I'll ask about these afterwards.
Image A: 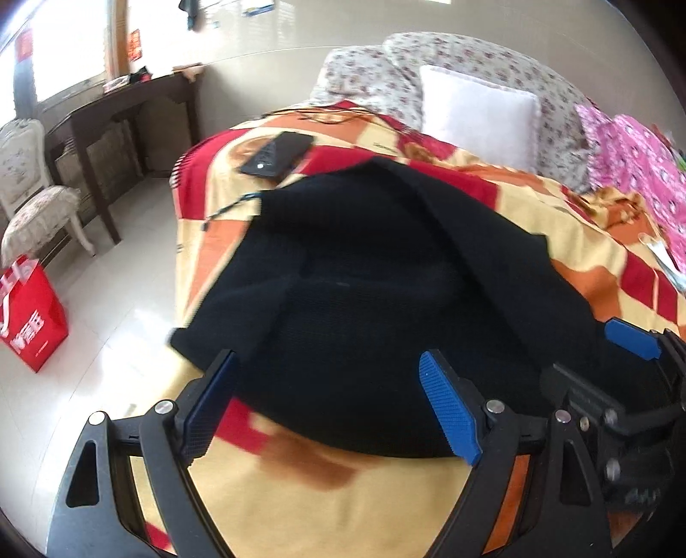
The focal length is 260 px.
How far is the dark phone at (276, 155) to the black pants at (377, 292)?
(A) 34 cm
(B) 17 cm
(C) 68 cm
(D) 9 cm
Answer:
(A)
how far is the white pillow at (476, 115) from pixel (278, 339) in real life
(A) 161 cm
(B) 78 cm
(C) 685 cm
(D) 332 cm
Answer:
(B)
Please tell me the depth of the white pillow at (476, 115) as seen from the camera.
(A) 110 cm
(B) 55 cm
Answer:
(B)
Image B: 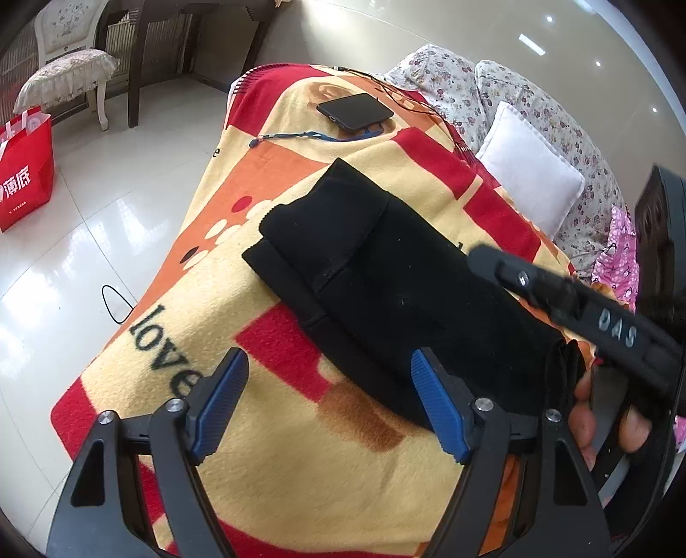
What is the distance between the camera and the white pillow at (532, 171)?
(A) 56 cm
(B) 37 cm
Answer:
(A)
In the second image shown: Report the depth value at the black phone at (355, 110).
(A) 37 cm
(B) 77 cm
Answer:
(A)
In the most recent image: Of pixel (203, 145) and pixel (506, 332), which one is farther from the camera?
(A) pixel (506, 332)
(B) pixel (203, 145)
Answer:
(B)
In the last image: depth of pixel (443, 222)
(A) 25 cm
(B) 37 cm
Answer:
(A)
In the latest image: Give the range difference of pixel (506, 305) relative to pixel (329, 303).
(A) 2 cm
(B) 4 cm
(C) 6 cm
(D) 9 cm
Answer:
(C)
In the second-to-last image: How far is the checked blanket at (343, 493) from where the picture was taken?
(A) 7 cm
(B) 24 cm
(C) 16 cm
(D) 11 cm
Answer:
(D)
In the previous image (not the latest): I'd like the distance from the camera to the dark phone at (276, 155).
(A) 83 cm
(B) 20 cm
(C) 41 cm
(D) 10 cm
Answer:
(C)
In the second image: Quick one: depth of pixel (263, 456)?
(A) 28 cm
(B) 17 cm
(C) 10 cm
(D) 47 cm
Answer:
(C)
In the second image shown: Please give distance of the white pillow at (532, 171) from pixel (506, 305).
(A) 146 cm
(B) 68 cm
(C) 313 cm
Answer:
(B)
